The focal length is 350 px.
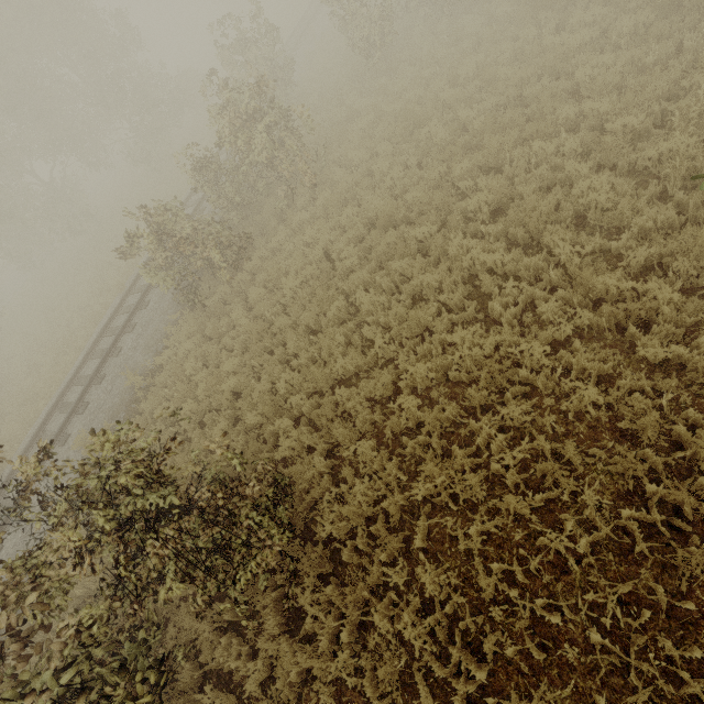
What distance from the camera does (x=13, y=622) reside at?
3.35 metres

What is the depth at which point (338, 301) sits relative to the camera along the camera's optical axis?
8281mm

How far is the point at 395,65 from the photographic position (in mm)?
14344

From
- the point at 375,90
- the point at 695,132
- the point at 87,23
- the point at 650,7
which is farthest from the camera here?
the point at 87,23

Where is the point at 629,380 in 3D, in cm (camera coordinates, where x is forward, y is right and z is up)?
(509, 402, -41)

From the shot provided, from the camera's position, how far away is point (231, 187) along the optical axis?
12469 millimetres

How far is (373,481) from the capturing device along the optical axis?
6.07 metres

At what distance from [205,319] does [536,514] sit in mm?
10474

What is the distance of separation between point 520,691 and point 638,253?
20.0ft

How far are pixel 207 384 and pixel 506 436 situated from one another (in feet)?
23.6

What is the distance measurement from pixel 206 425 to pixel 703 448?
9.45 m

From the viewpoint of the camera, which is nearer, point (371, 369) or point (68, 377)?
point (371, 369)

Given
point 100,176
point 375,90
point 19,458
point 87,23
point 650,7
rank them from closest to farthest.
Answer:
point 19,458, point 650,7, point 375,90, point 87,23, point 100,176

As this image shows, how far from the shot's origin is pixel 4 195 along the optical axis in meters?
20.2

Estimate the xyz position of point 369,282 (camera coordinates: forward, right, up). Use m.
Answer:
(8.72, 0.42, 1.73)

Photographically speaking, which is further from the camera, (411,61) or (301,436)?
(411,61)

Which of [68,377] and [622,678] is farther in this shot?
[68,377]

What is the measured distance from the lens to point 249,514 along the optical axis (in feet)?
15.7

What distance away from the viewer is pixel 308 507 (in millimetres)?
6508

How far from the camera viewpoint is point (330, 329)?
816cm

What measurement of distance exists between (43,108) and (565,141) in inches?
1019

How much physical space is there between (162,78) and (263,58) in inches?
490
